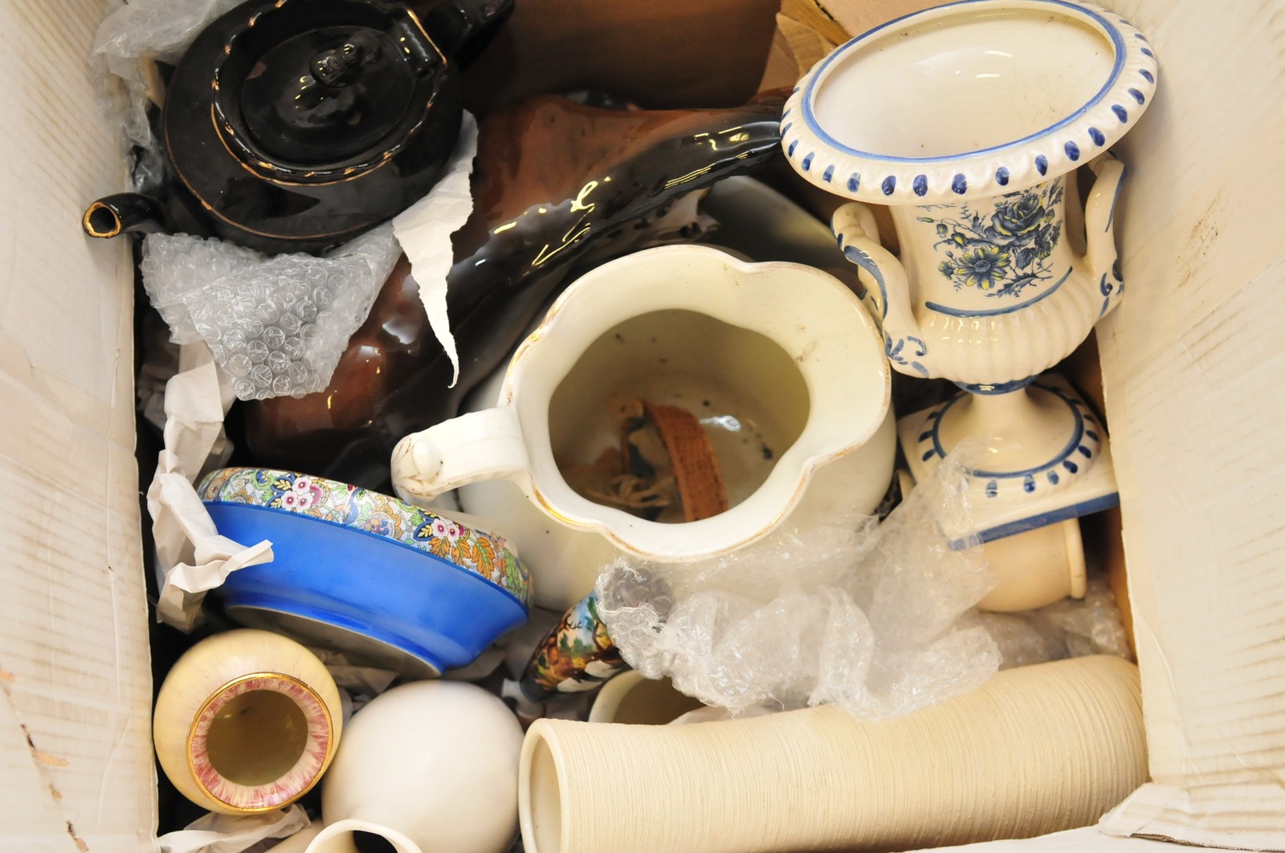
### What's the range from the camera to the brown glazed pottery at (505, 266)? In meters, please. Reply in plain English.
Somewhere near 0.702 m.

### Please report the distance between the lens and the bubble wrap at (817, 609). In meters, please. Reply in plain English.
About 0.695 m from the camera.

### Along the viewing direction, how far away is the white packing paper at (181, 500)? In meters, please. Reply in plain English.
0.659 m, roughly.

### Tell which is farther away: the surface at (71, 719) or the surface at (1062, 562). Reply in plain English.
The surface at (1062, 562) lies farther out.

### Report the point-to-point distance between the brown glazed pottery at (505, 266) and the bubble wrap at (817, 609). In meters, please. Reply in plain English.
Just about 0.235 m.

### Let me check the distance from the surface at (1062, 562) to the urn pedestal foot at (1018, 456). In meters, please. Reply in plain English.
roughly 0.062 m

